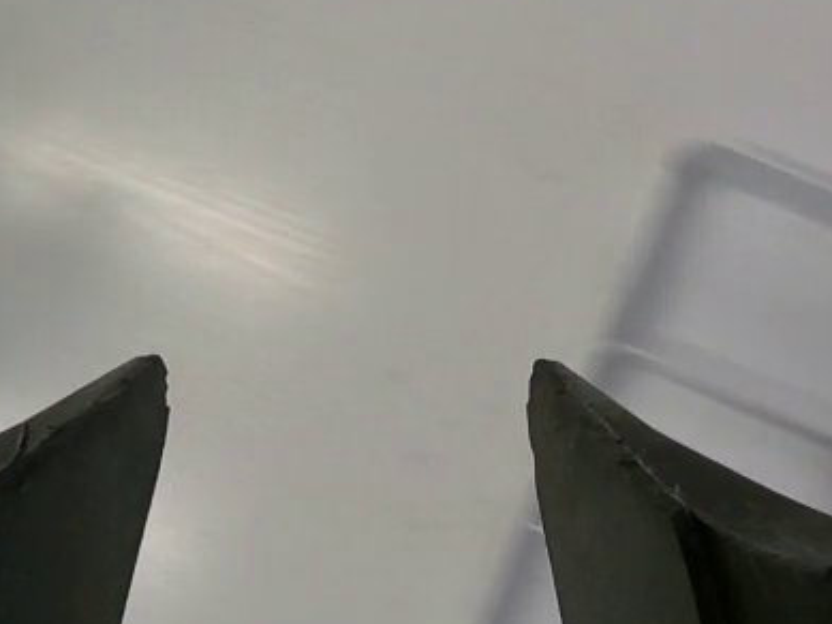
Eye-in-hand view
lateral gap from the gripper to the white divided tray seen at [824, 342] (inches) = right 7.7
the white divided tray z-depth (inches) = 14.0
